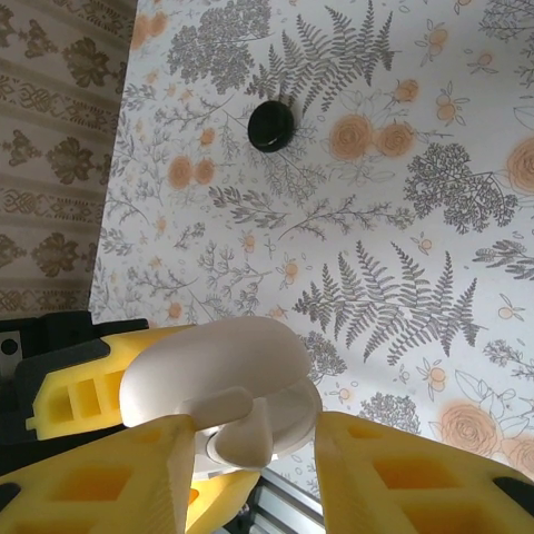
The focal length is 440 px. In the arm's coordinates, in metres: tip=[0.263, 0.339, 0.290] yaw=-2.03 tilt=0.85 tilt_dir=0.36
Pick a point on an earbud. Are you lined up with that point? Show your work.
Earbud: at (263, 442)
Where the gripper would land, going straight down: (259, 430)
Error right in the picture ~ 0.000 m
Error up in the picture ~ -0.003 m
Picture right, in the arm's axes = (cos(yaw), sin(yaw)) = (cos(-2.03), sin(-2.03)) = (-0.443, -0.896)
Picture up, in the arm's axes = (-sin(yaw), cos(yaw)) = (0.896, -0.443)
Move = error right * picture right + error up * picture up = 0.000 * (-0.443, -0.896) + (-0.003) * (0.896, -0.443) = (-0.003, 0.001) m
Target = tip + move = (0.263, 0.339) + (-0.003, 0.001) = (0.260, 0.340) m
Distance to move = sqrt((-0.003)**2 + 0.001**2) = 0.003 m
Lined up (within 0.02 m)? 0.003 < 0.02, so yes
